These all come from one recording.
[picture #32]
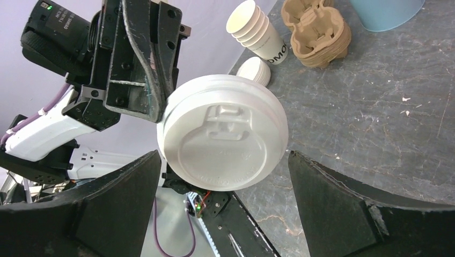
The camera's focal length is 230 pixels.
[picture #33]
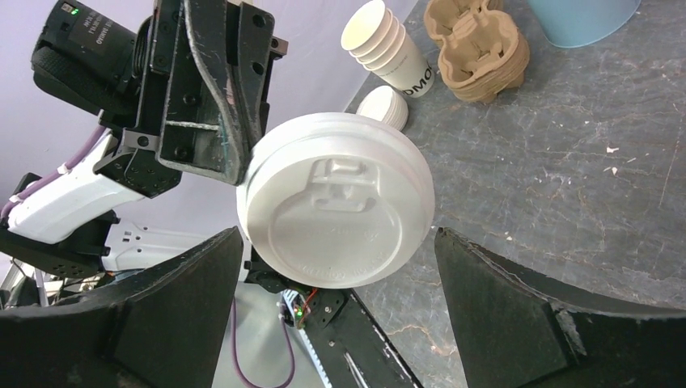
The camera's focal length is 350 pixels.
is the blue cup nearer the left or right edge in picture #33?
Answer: right
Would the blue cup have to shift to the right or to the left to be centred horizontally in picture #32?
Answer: left
